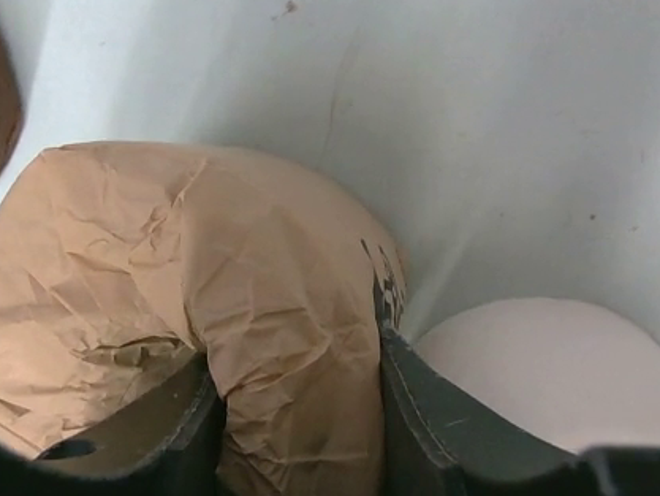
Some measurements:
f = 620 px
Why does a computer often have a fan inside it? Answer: The fan moves air over hot parts to keep them from overheating.
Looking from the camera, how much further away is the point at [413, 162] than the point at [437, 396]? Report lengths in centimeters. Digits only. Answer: 12.6
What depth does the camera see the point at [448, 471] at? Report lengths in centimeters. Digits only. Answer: 6.3
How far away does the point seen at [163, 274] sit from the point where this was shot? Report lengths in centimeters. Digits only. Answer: 11.0
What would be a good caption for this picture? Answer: A dark gripper closes around a crinkled brown package beside a pale rounded object on a light, marked surface.
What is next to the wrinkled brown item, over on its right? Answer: A smooth, pale rounded object
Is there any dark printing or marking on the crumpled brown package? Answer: Yes, there are dark markings on its right side.
